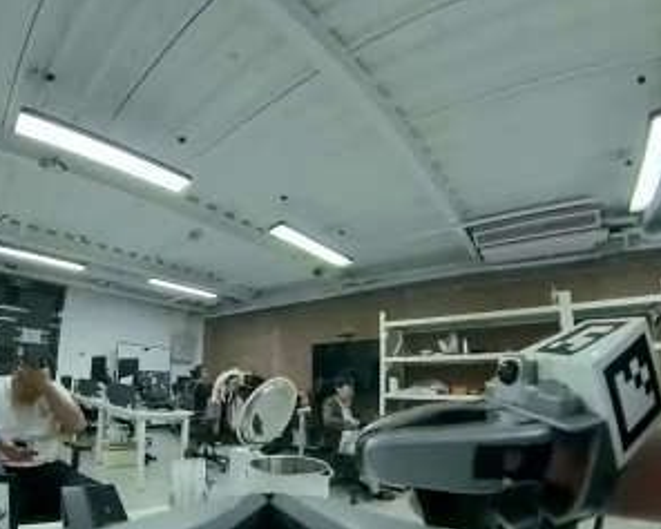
Estimate how far from the lens the surface at [331, 342] is. -> The depth is 15.9 ft.
What distance is the surface at [224, 188] from the camera at? -> Around 10.2 ft.
is the surface at [115, 226] more distant from the lens than the surface at [521, 460]
True or false? -> true
distance camera the surface at [23, 188] -> The depth is 8.5 ft.
What's the distance to the surface at [338, 271] from the camera position? -> I'd say 16.6 ft.
